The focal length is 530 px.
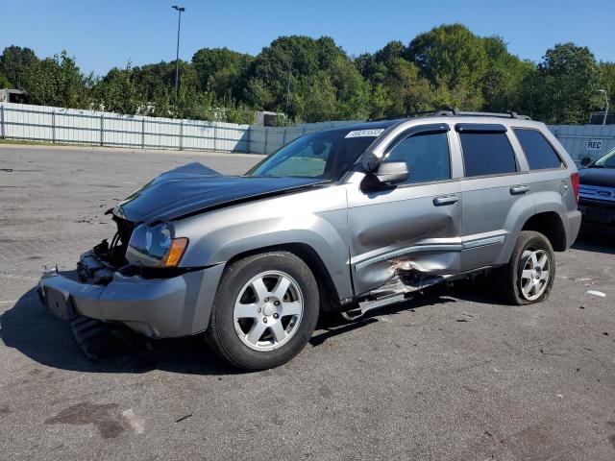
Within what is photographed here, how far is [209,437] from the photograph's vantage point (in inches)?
107

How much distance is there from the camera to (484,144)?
4855 millimetres

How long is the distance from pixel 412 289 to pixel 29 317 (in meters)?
3.07

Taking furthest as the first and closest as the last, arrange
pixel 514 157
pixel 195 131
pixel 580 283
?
pixel 195 131
pixel 580 283
pixel 514 157

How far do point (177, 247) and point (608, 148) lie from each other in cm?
2418

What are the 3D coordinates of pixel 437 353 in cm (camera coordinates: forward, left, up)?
(392, -96, -91)

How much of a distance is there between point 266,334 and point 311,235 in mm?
717

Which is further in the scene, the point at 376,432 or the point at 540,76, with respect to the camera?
the point at 540,76

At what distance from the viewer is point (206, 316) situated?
3.19m

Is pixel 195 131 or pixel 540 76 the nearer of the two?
pixel 195 131

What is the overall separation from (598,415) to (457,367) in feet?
2.90

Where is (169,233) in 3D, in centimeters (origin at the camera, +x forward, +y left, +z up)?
(317, 82, -2)

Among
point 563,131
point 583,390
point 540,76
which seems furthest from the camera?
point 540,76

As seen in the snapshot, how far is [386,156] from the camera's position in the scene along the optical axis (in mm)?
4098

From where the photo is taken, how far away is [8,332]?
394 centimetres

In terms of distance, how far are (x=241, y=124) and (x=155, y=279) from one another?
48268 millimetres

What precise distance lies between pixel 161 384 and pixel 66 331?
1.21 metres

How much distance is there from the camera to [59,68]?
41.8m

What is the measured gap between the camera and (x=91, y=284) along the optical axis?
340 cm

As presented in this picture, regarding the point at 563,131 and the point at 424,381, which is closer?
the point at 424,381

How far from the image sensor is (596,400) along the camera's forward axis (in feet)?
10.8

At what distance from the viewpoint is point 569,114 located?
55031mm

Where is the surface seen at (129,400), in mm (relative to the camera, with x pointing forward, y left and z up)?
(3051, 1026, -977)
